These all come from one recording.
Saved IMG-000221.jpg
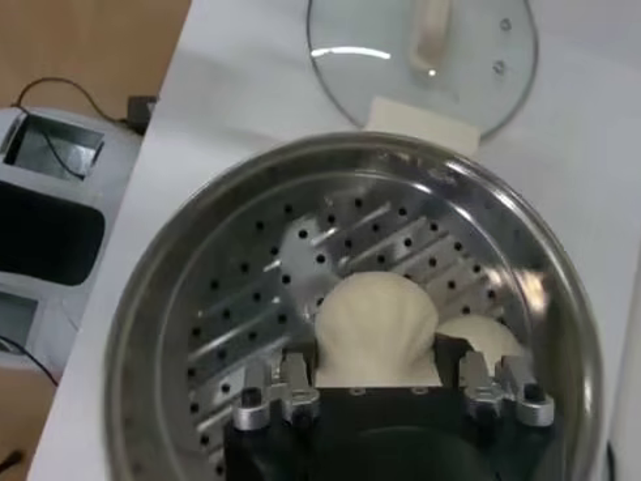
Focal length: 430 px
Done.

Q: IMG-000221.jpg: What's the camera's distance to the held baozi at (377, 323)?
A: 23.1 cm
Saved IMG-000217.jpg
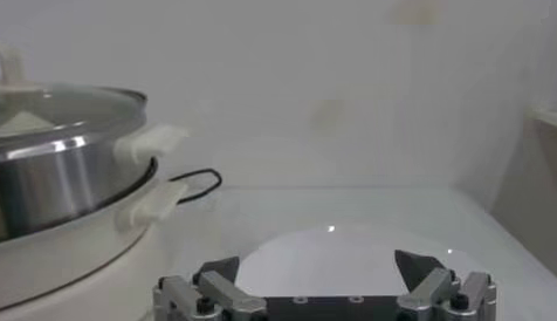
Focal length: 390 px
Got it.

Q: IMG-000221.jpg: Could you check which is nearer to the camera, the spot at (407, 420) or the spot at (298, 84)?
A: the spot at (407, 420)
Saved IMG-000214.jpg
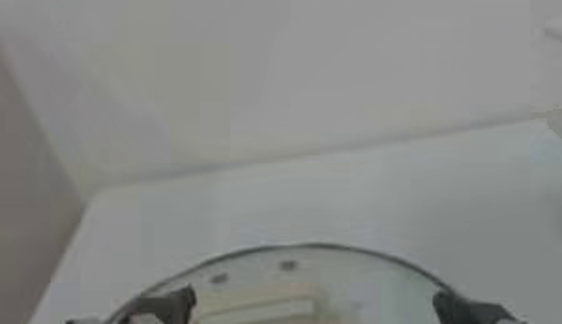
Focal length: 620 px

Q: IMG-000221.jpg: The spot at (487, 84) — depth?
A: 49.8 cm
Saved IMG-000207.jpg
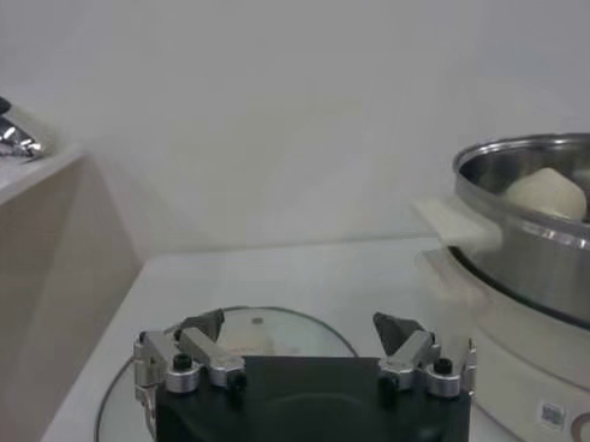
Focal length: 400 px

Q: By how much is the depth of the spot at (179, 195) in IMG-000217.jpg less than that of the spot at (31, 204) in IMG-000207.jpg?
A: 26.2 cm
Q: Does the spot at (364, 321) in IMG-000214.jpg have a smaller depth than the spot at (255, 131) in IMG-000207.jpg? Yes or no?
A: yes
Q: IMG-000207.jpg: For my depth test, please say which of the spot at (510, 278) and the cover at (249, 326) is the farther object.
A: the cover at (249, 326)
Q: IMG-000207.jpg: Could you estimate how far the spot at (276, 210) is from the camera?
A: 69.1 cm
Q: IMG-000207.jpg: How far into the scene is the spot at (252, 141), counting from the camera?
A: 64.0 cm
